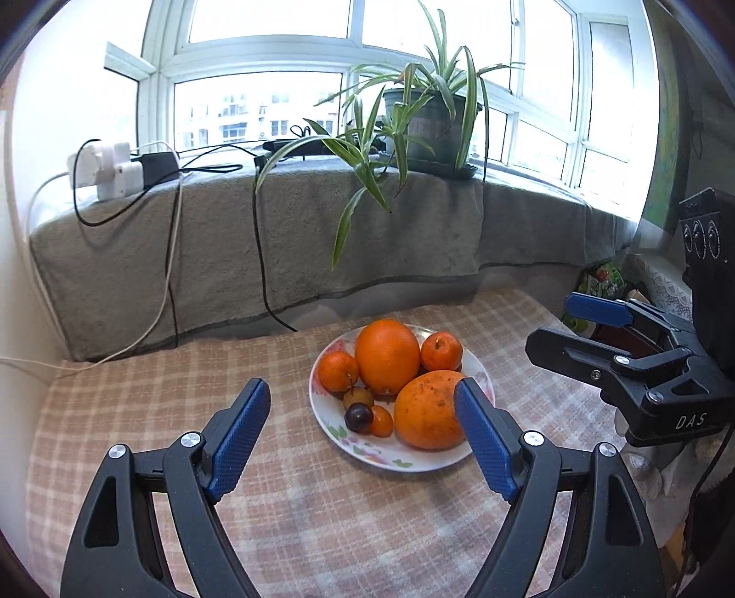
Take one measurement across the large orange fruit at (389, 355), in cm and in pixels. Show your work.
True size: about 5.9 cm
Edge pixels: (358, 365), (419, 347)
Apparent size = sqrt((419 - 358)^2 + (365 - 347)^2) = 64 px
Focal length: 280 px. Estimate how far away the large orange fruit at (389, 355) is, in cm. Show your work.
Depth = focal length * true size / apparent size = 280 * 5.9 / 64 = 25.8 cm
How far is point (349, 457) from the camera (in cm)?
22.3
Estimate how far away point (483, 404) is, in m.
0.094
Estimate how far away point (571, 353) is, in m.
0.096
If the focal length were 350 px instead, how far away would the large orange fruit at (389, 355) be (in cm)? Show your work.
Depth = focal length * true size / apparent size = 350 * 5.9 / 64 = 32.3 cm
